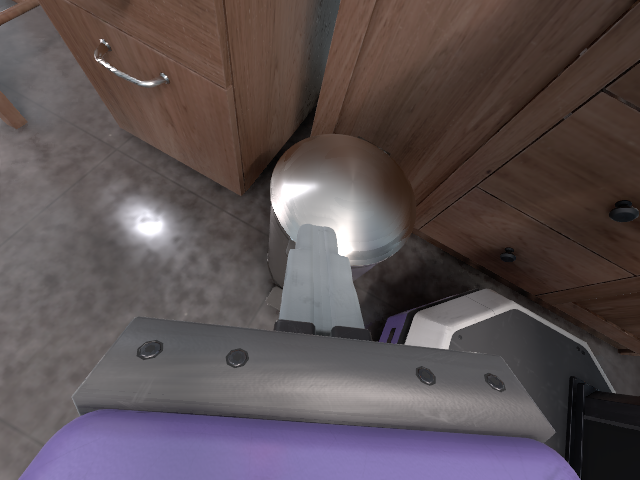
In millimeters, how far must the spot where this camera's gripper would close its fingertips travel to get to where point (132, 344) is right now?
106

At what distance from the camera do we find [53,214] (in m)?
0.671

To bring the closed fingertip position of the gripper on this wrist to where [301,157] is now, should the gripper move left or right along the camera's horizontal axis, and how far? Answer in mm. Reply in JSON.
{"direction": "left", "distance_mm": 26}

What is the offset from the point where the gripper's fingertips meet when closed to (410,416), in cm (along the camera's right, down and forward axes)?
(2.2, 3.1, -10.1)

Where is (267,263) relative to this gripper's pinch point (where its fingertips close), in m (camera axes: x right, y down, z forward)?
(-0.138, 0.059, 0.558)

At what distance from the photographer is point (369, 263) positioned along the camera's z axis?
0.397 m

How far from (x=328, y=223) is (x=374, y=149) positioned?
175 mm

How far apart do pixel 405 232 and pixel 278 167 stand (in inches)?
8.95

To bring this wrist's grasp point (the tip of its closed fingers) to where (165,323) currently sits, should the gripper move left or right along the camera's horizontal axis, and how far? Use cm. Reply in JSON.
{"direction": "left", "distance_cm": 3.2}

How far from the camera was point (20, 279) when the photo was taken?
60.5 centimetres

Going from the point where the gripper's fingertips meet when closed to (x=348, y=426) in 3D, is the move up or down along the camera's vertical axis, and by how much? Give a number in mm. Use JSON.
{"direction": "down", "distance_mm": 32}

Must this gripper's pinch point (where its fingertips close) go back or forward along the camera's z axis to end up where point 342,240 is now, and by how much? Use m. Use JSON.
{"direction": "forward", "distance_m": 0.229}

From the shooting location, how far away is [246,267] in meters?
0.717

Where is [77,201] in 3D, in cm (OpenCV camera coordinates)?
(-63.7, -10.1, 69.4)

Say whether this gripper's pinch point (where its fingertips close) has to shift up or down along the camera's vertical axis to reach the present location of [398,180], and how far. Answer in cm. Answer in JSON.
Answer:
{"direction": "up", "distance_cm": 10.3}

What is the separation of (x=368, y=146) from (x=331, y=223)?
17.2cm

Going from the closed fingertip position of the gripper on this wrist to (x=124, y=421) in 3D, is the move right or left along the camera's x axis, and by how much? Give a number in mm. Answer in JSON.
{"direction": "left", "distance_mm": 28}

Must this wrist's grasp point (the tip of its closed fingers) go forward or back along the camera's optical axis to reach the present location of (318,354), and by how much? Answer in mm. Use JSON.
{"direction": "back", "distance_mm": 92}

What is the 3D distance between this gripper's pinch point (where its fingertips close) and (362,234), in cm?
24.5

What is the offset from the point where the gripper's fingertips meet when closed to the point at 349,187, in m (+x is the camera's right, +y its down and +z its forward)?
(0.049, -0.084, 0.250)
